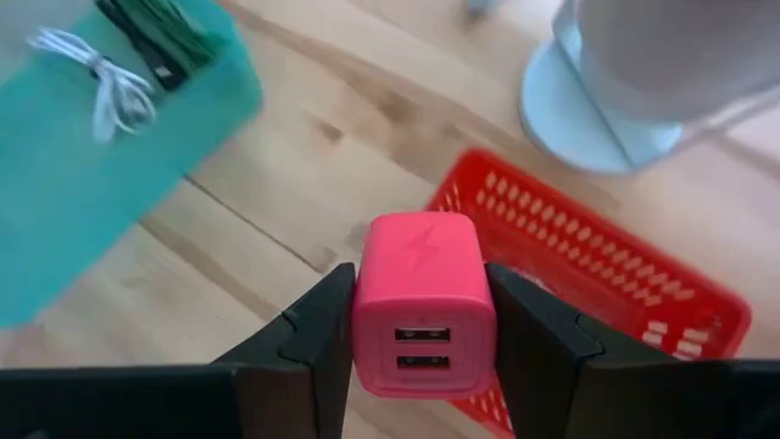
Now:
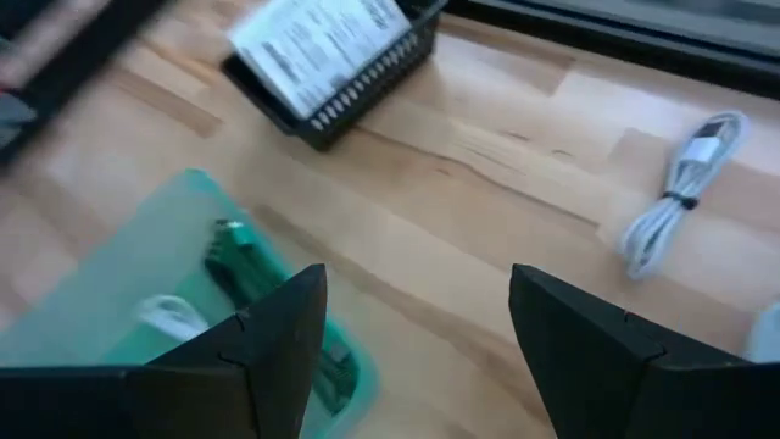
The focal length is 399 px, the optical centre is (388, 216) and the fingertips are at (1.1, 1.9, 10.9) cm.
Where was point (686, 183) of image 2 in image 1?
out of view
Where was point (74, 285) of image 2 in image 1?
out of view
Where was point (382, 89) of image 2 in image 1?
out of view
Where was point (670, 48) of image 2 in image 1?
out of view
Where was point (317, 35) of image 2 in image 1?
out of view
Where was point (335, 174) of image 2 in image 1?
out of view
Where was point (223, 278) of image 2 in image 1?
[122, 19]
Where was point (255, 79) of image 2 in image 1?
out of view
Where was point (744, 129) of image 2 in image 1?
out of view
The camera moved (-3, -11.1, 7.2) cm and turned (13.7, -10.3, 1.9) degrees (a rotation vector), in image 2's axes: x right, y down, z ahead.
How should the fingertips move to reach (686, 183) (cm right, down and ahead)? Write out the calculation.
Match in image 1: out of view, so can't triangulate
Estimated depth ≈ 22.7 cm
Right of the camera ≈ 17.2 cm
Down from the camera ≈ -1.9 cm
From the fingertips = (right, down, depth) - fingertips = (17.2, -1.9, 22.7) - (1.1, 1.9, 10.9) = (16.1, -3.8, 11.8) cm
Between the fingers? no
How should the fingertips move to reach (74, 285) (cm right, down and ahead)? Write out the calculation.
Match in image 1: out of view, so can't triangulate
Estimated depth ≈ 25.0 cm
Right of the camera ≈ -19.9 cm
Down from the camera ≈ 4.4 cm
From the fingertips = (right, down, depth) - fingertips = (-19.9, 4.4, 25.0) - (1.1, 1.9, 10.9) = (-21.0, 2.5, 14.1) cm
Between the fingers? no
